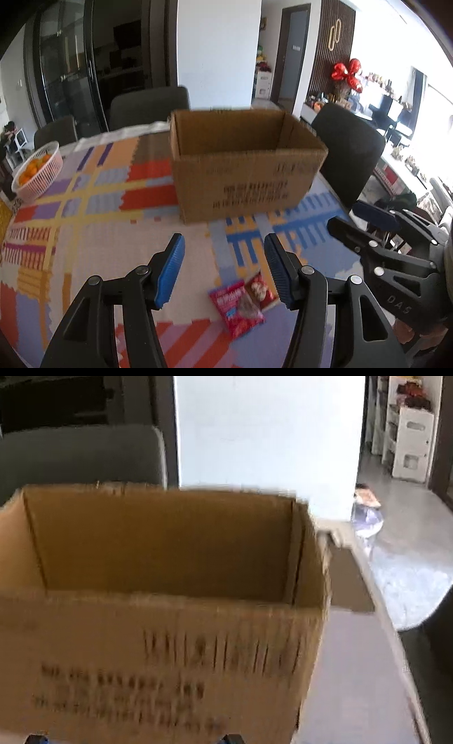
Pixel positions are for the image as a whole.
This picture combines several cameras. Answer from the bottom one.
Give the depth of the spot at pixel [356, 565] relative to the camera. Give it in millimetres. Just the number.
568
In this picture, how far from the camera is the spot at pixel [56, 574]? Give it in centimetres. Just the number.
38.2
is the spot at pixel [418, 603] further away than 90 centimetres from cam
yes
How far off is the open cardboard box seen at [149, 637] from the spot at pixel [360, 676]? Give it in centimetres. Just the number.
24.1
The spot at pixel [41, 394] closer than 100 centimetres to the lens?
no
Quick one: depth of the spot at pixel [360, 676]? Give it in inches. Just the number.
15.0
